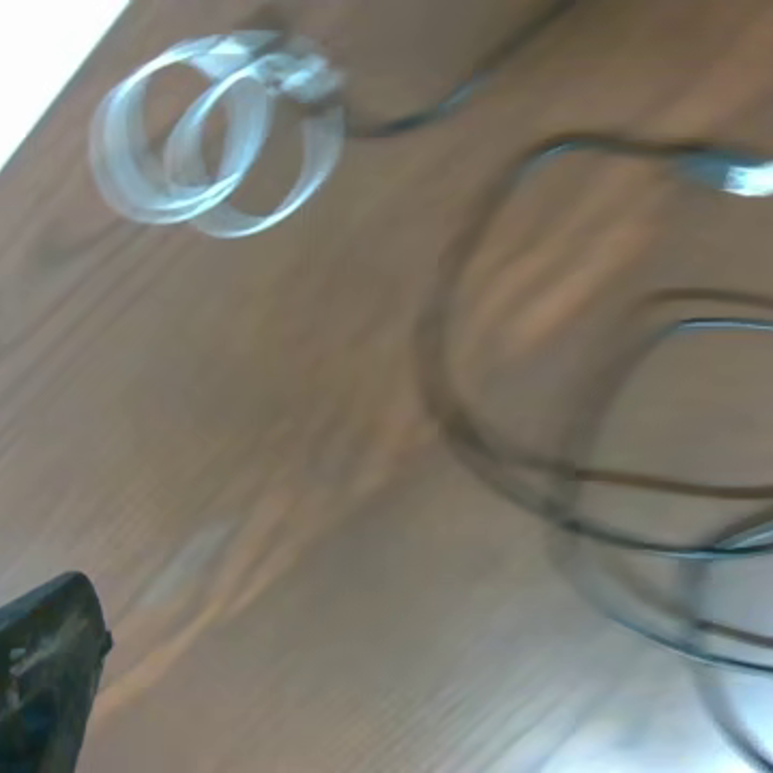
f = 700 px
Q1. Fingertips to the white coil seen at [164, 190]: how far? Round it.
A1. about 42 centimetres

